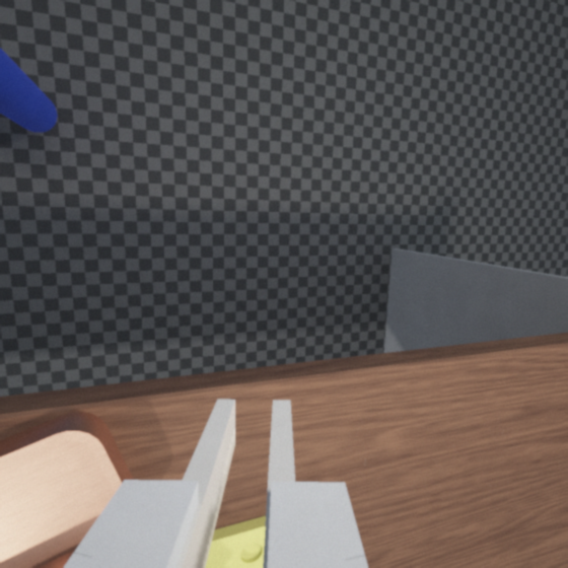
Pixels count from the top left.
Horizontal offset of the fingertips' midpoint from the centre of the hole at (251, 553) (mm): 185 mm
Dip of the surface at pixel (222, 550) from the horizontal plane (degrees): 0°
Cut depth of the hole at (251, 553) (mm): 3 mm
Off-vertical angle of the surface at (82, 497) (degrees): 90°
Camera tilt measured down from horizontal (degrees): 68°
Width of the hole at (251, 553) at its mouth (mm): 18 mm
